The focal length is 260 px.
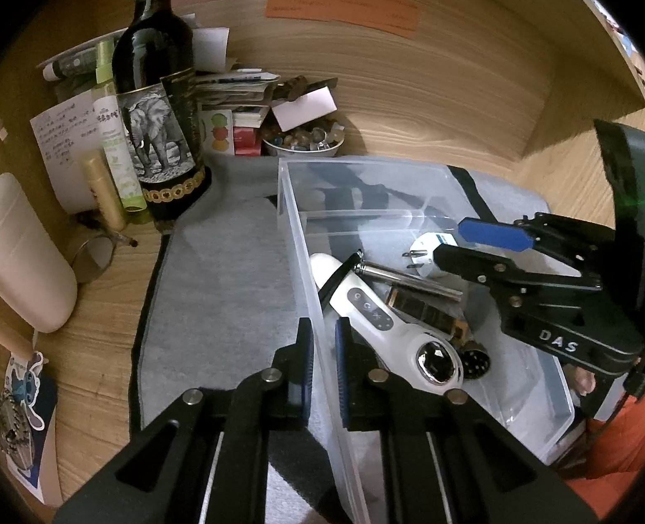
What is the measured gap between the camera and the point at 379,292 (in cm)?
20.4

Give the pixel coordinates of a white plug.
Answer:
[427, 253]

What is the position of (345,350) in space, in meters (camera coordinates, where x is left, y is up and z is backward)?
(-0.009, -0.033, -0.092)

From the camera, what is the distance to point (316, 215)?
0.238 meters

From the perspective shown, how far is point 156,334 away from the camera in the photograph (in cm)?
16.4

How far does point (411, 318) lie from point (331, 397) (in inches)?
4.39

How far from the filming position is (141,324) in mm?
171

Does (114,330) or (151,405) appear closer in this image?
(151,405)

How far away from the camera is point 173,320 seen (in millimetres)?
174

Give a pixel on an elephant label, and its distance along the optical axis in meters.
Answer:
(158, 130), 0.145 meters

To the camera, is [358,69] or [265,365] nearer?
[265,365]

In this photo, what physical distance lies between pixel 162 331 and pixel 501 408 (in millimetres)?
289

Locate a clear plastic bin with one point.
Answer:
[294, 225]

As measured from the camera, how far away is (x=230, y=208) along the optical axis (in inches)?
9.52

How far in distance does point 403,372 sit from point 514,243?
4.55 inches

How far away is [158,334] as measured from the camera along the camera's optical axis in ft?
0.539

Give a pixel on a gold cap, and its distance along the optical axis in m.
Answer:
(425,313), 0.192 m

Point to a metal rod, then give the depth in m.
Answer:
(408, 280), 0.205 m

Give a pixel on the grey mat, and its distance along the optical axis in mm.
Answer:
[225,275], 204 mm

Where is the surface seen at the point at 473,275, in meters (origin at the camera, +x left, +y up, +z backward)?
(-0.087, -0.008, -0.130)

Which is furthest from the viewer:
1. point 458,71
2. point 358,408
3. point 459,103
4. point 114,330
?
point 459,103

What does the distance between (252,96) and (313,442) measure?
0.961 ft

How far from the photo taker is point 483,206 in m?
0.330
